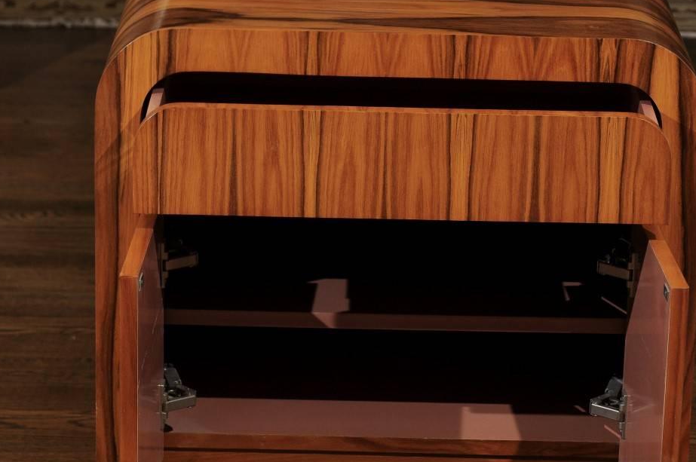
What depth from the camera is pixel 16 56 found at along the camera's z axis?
11.8 feet

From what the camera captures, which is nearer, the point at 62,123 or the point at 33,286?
the point at 33,286

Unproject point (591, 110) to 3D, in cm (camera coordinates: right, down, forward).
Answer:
(27, -13, 174)

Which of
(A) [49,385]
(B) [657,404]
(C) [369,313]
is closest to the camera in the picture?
(B) [657,404]

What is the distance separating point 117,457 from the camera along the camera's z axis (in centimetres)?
169

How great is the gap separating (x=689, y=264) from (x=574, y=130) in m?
0.23

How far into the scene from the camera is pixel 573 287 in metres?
1.84

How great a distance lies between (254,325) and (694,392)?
2.08 ft

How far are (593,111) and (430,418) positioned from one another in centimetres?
41

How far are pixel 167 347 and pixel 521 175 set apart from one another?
602 millimetres

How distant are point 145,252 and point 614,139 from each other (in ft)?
1.48

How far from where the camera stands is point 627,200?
4.89 ft

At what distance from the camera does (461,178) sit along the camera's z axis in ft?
4.88

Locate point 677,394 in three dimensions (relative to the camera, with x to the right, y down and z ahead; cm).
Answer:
(30, 15, 140)

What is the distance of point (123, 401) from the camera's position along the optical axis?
1.39 meters

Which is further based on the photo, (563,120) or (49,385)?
(49,385)

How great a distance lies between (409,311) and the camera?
175cm

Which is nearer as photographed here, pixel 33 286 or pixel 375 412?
pixel 375 412

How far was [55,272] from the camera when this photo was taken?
7.99 ft

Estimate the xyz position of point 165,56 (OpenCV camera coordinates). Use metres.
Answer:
(-0.18, -0.17, 1.53)

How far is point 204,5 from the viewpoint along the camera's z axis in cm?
159

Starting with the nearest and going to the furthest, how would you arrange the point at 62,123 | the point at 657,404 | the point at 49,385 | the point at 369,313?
the point at 657,404 < the point at 369,313 < the point at 49,385 < the point at 62,123

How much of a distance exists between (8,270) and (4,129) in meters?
0.73
